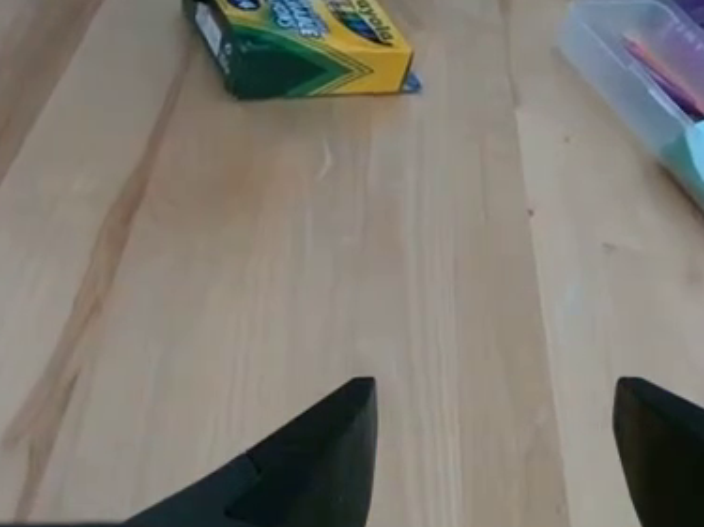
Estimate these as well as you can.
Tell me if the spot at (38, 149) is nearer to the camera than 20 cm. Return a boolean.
False
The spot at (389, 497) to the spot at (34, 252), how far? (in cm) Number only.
15.5
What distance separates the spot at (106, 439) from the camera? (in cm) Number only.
20.4
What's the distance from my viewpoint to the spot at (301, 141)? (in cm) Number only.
31.0
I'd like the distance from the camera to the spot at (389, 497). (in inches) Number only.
8.5
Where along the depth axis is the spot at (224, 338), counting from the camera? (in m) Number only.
0.236
